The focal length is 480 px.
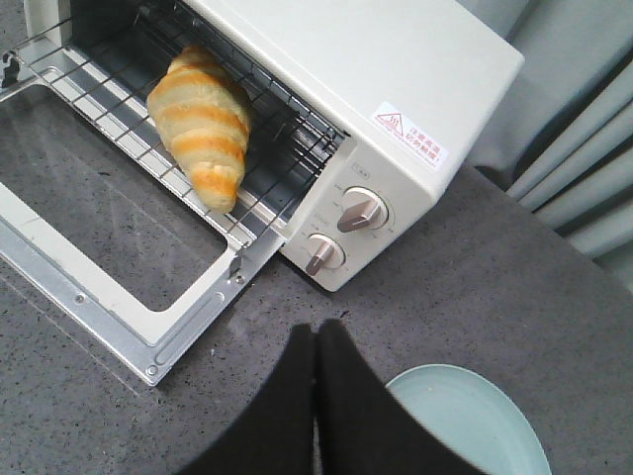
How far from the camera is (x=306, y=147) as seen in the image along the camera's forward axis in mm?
502

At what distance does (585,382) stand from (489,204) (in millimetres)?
232

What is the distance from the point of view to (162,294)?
1.363ft

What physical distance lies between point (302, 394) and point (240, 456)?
0.019 m

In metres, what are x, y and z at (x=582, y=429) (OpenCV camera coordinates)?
(0.274, 0.212, 0.511)

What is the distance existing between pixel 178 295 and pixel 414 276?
250 millimetres

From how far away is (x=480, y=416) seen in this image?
466 millimetres

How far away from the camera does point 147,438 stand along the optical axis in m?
0.361

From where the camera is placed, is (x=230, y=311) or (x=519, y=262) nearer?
(x=230, y=311)

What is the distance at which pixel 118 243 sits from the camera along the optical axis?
1.388 ft

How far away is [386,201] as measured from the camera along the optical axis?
32.7cm

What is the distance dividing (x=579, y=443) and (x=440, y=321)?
0.186 meters

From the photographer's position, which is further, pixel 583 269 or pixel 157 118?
pixel 583 269

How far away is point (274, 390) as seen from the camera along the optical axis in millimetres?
83

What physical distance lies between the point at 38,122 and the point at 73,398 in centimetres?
25.2

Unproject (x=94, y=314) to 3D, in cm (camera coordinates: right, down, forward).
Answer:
(-16.4, 6.3, 35.5)

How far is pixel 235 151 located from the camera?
0.377 meters

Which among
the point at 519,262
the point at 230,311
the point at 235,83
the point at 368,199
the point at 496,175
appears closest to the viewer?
the point at 368,199

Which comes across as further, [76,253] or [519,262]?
[519,262]

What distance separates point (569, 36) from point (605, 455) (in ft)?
1.447

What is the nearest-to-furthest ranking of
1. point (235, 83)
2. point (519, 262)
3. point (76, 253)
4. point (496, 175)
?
point (76, 253)
point (235, 83)
point (519, 262)
point (496, 175)

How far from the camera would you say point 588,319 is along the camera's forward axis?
0.595m

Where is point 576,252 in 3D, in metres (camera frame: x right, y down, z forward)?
(0.338, 0.034, 0.645)
